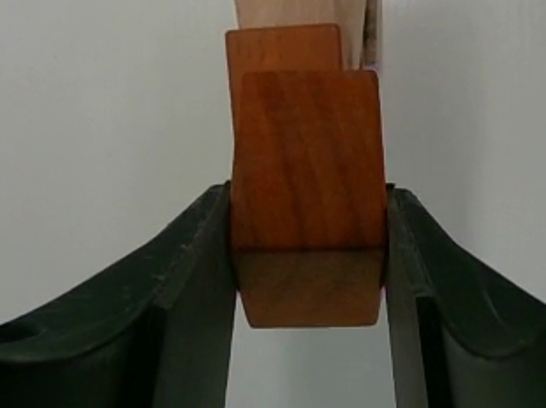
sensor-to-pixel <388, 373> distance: 35 centimetres.
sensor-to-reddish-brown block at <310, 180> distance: 13 centimetres.
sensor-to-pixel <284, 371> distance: 36 centimetres.
